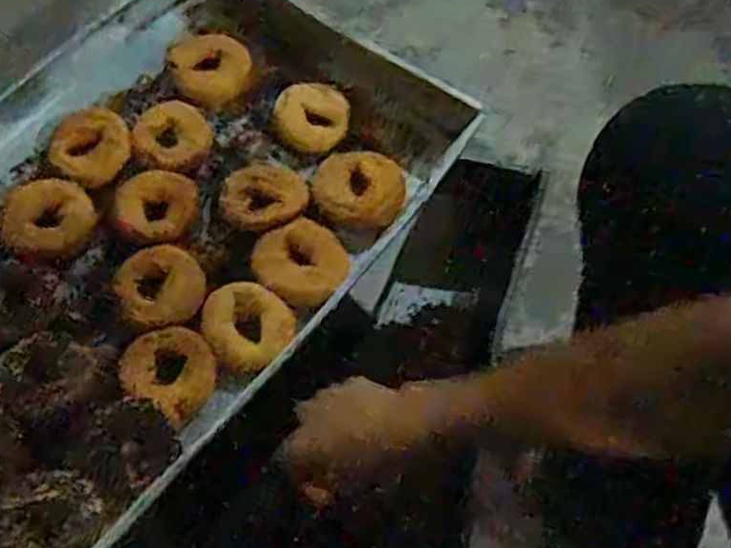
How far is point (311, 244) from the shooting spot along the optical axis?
72.9 cm

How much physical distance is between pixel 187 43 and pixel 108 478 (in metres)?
0.478

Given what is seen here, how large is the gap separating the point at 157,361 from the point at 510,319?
0.384 m

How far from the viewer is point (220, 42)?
807 mm

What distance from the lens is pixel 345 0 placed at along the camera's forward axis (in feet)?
3.397

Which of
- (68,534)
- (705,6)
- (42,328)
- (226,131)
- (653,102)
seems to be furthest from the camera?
(705,6)

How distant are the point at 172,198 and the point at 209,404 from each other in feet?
0.704

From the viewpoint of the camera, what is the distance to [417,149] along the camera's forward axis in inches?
31.72

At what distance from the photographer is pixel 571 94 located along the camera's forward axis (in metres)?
1.084

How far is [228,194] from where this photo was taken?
0.739 meters

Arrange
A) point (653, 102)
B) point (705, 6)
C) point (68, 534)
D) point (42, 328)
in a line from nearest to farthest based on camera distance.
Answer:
1. point (653, 102)
2. point (68, 534)
3. point (42, 328)
4. point (705, 6)

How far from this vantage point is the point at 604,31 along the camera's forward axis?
1025mm

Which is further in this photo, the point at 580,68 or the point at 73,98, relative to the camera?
the point at 580,68

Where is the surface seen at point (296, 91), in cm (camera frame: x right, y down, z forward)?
(-7.6, -19.7, 78.8)

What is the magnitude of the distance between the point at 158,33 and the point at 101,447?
46.2cm

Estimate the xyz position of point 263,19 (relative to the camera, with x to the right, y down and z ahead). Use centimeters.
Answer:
(-11.5, -28.4, 80.7)

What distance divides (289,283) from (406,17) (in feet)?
1.722

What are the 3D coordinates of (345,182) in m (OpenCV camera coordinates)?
(-0.022, -0.094, 0.754)

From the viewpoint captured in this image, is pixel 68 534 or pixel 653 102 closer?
pixel 653 102

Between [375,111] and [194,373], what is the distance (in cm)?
34.5

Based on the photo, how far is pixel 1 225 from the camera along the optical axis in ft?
2.289

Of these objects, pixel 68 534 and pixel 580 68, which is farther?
pixel 580 68

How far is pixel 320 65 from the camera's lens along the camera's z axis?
79.9cm
